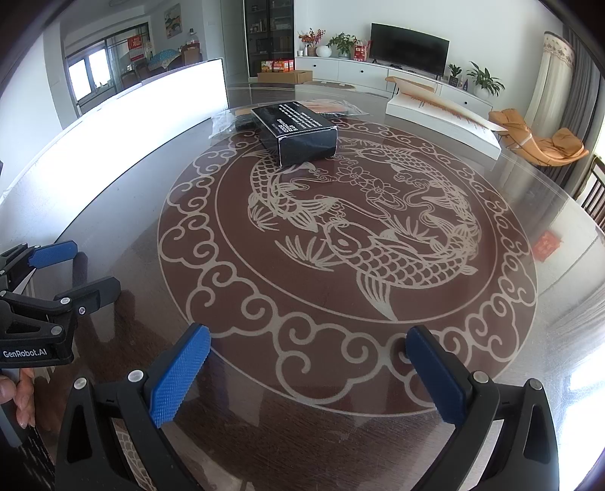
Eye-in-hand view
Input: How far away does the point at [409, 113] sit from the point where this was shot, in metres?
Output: 0.297 m
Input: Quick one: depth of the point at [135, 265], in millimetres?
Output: 139 mm
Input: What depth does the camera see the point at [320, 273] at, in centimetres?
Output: 13.7 cm
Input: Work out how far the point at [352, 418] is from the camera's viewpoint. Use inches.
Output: 3.5 in
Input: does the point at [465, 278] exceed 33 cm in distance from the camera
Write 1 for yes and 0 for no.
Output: 0
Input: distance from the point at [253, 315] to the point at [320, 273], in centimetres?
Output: 4.6 cm
